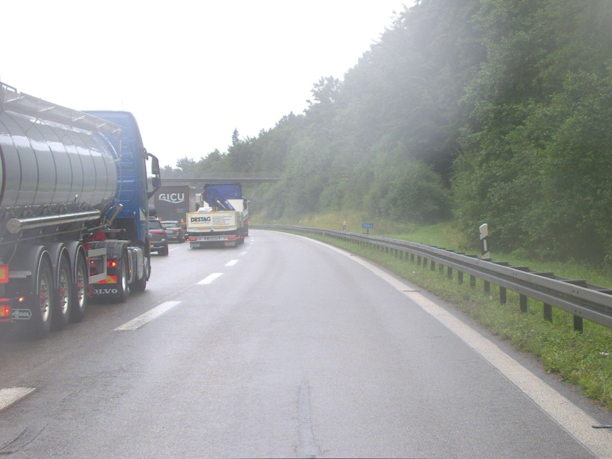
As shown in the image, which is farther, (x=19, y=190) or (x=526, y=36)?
(x=526, y=36)

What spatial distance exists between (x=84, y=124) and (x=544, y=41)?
30810 mm

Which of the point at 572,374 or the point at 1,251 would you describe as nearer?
the point at 572,374

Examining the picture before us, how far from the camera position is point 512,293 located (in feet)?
68.1

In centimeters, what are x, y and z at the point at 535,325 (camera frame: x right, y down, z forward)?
(290, 120, 1655)

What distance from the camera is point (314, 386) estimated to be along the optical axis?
1152 centimetres

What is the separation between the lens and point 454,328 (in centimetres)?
1737

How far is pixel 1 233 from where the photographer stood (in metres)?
14.6

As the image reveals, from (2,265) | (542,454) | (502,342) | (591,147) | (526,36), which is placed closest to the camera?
(542,454)

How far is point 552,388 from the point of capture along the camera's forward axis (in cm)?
1124

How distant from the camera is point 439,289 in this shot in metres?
25.5

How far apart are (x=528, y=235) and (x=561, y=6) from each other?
996 cm

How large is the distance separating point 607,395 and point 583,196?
100ft

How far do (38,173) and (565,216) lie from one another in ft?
86.8

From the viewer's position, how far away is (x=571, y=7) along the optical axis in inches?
1956

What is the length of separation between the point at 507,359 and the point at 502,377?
4.90 ft

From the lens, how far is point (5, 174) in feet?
48.2

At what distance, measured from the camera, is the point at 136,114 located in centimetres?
2632

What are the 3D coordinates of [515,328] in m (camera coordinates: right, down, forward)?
(2.54, 1.19, 15.89)

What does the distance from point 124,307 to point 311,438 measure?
14.2 metres

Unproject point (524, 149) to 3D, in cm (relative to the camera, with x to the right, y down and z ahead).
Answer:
(780, -282, 4660)

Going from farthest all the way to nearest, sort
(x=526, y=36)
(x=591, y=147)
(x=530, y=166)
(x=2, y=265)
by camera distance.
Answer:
(x=526, y=36) → (x=530, y=166) → (x=591, y=147) → (x=2, y=265)

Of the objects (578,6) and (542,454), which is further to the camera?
(578,6)
